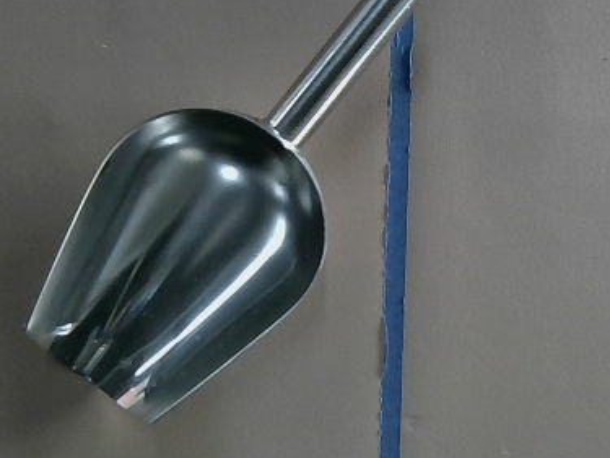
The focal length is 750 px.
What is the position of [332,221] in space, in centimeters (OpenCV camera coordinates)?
(1.3, -0.3, 35.0)

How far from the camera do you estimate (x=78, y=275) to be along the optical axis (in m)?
0.328

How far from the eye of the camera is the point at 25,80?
348 millimetres

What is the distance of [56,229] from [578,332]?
0.815 feet

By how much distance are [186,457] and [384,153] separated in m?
0.171

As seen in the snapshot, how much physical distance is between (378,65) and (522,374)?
16.2 centimetres

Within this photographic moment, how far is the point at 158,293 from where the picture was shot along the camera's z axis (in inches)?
12.91

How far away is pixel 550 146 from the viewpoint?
34.4 cm

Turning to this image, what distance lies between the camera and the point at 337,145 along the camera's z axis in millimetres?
347

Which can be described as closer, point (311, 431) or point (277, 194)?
point (277, 194)

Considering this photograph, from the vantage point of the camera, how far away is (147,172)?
1.041 feet

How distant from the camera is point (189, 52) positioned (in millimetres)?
345

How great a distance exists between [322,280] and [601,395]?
147 millimetres

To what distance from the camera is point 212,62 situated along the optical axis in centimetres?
34.5

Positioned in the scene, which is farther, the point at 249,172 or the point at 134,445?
the point at 134,445

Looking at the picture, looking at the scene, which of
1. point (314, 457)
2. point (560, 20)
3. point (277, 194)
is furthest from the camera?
point (314, 457)

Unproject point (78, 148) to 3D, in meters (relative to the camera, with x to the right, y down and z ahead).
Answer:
(-0.101, -0.036, 0.350)

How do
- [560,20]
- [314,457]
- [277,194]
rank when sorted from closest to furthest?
1. [277,194]
2. [560,20]
3. [314,457]

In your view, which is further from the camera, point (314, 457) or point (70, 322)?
point (314, 457)

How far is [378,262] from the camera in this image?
35.1 cm

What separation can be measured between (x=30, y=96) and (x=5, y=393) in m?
0.137

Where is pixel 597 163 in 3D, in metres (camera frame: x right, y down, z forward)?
(0.138, -0.031, 0.344)

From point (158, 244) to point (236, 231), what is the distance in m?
0.033
